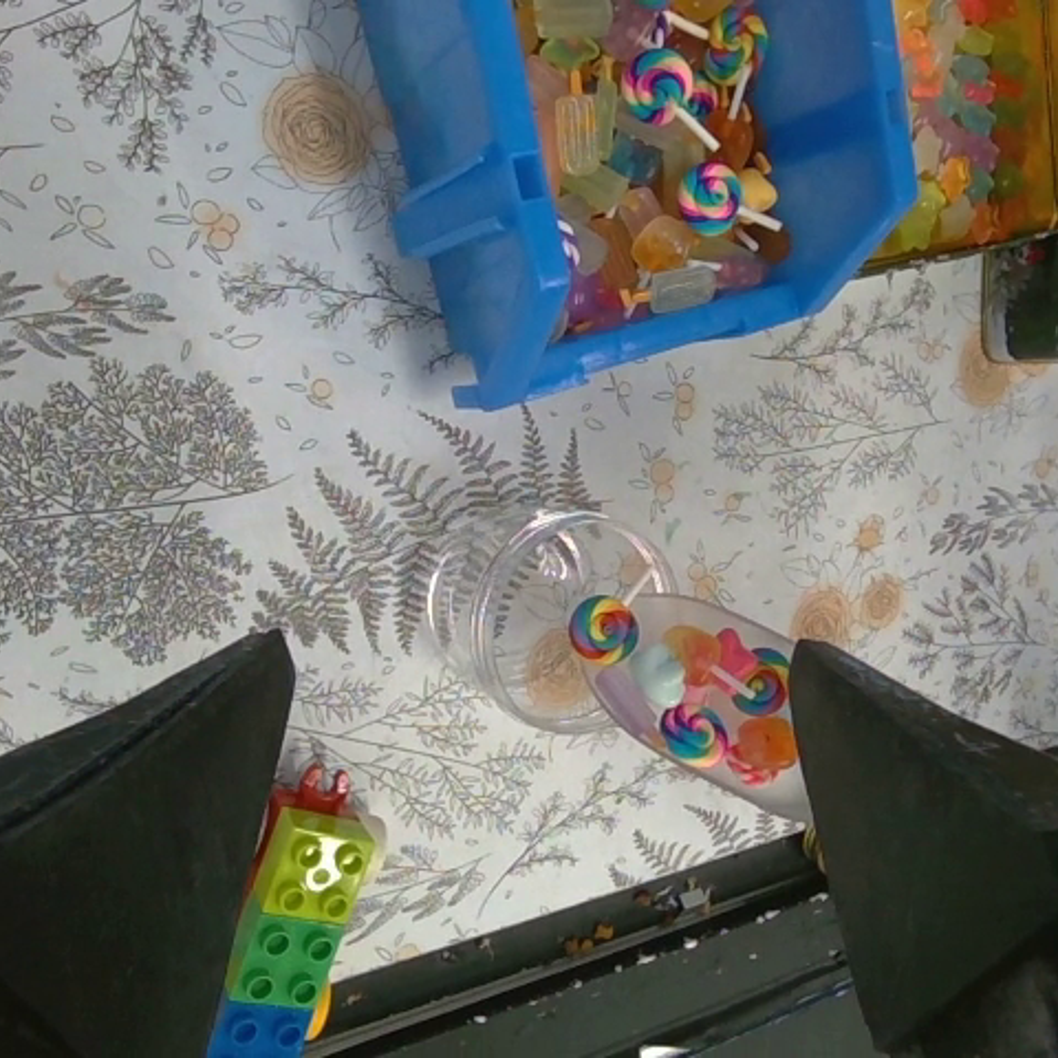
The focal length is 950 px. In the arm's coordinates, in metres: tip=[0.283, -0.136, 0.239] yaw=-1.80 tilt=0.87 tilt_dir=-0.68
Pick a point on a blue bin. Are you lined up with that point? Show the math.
Blue bin: at (474, 221)
Spot straight below the gripper: (259, 526)
Offset right in the image ≈ 0.052 m
Offset up in the image ≈ 0.099 m
Image right, in the arm's axes = (cos(yaw), sin(yaw)) = (cos(-1.80), sin(-1.80)) = (-0.227, -0.974)
Image up, in the arm's axes = (-sin(yaw), cos(yaw)) = (0.974, -0.227)
Move = offset right * image right + offset up * image up = 0.052 * (-0.227, -0.974) + 0.099 * (0.974, -0.227) = (0.085, -0.073) m
Goal = tip + move = (0.283, -0.136) + (0.085, -0.073) = (0.368, -0.209) m
Distance to move = sqrt(0.085^2 + (-0.073)^2) = 0.112 m
Lined up (within 0.02 m)? 0.112 >= 0.02, so no
